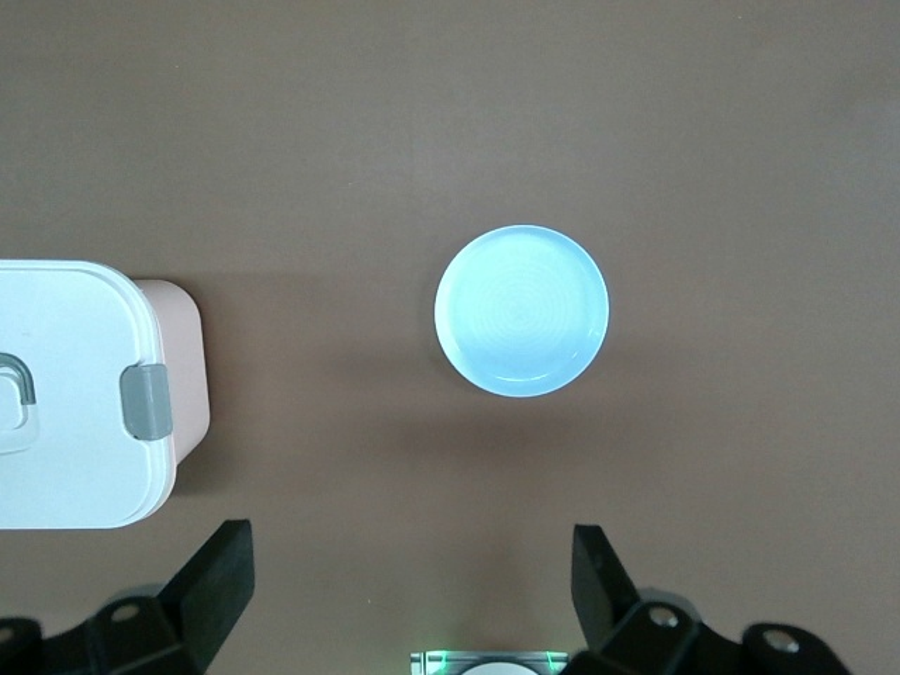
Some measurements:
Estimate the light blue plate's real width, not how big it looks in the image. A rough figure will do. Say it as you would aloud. seven inches
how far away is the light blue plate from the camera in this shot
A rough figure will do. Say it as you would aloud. twenty-three inches
